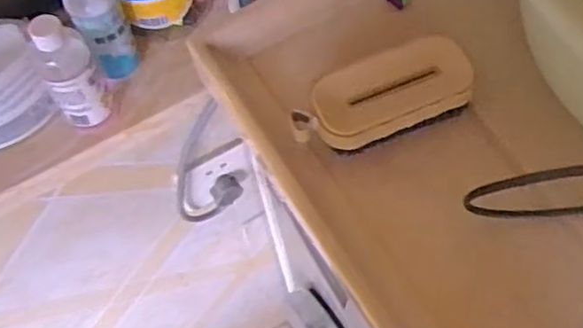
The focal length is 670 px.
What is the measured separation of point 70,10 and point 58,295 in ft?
1.162

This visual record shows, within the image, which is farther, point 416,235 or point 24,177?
point 24,177

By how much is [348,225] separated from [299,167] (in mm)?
54

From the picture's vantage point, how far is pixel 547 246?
461mm

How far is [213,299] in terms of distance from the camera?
1016 millimetres

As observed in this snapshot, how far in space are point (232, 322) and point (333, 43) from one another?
71.2 centimetres

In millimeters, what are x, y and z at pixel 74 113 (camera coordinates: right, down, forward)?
(-172, -42, 565)

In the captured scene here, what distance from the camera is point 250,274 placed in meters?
1.025

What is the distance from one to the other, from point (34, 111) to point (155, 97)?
0.108 metres

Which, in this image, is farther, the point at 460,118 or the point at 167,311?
the point at 167,311

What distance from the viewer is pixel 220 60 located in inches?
20.51

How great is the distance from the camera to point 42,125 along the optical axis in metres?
0.580

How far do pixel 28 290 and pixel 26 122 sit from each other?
23.9 cm

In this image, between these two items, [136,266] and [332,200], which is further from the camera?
[136,266]

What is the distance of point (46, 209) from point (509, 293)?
0.410 meters

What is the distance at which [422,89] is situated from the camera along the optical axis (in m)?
0.474

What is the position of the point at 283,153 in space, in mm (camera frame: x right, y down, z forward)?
(-4, -8, 480)

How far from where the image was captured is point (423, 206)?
18.96 inches

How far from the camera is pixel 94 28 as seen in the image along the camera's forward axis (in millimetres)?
549

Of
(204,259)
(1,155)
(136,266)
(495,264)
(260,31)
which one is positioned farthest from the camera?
(204,259)

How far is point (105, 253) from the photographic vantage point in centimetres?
76.4

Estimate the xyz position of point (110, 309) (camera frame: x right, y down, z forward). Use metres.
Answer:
(-0.213, 0.172, 0.859)

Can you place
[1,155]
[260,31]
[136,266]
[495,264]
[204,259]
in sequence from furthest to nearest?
[204,259], [136,266], [1,155], [260,31], [495,264]
